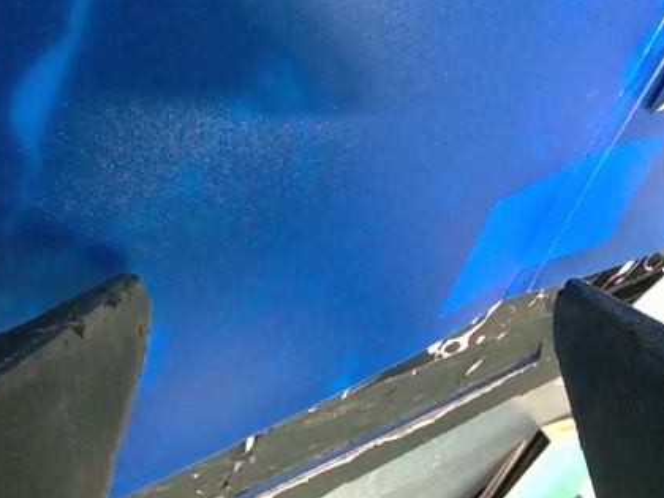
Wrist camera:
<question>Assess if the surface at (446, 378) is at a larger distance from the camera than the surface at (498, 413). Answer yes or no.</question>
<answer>no</answer>
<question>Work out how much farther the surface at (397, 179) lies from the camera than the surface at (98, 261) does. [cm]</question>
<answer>roughly 4.3 cm</answer>
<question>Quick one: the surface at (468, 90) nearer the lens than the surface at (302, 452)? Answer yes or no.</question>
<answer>yes</answer>
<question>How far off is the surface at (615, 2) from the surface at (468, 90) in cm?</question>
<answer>roughly 5.4 cm</answer>
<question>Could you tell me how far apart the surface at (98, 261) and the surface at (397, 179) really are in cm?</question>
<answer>roughly 8.5 cm</answer>
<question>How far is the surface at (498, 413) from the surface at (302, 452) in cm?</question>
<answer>roughly 25.6 cm</answer>
